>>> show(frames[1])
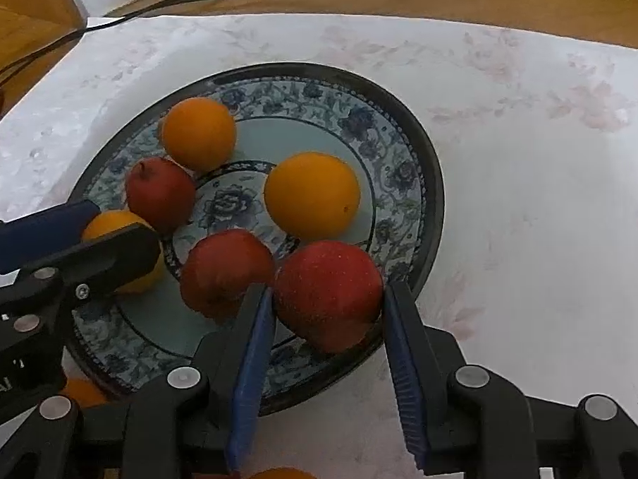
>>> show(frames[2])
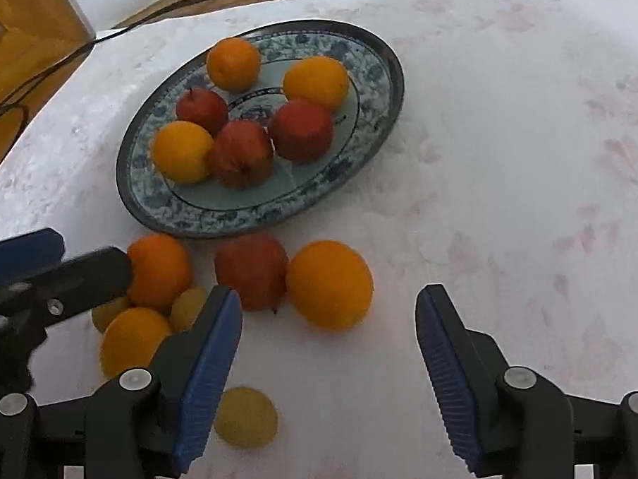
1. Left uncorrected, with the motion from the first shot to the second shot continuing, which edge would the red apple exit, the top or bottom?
top
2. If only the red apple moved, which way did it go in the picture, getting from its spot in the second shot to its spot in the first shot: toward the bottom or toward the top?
toward the bottom
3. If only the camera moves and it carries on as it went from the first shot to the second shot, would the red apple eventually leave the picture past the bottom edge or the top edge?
the top edge
